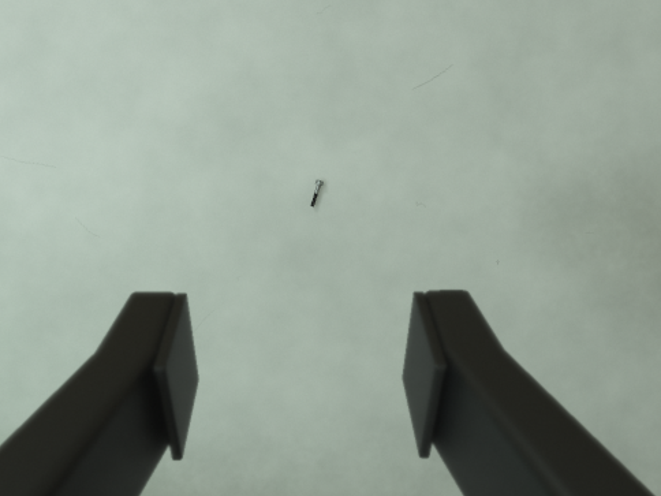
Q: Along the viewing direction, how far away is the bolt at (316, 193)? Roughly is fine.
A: 37 centimeters.
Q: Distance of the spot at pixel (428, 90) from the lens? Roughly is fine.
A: 37 centimeters.
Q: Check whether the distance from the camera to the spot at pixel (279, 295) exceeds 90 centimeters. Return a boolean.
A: False
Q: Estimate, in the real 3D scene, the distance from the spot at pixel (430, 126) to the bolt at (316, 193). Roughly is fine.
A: 9 centimeters.
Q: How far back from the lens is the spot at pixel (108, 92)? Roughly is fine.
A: 35 centimeters.
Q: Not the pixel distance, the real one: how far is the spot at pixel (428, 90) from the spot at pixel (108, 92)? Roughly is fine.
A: 22 centimeters.
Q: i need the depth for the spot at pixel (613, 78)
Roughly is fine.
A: 38 centimeters.
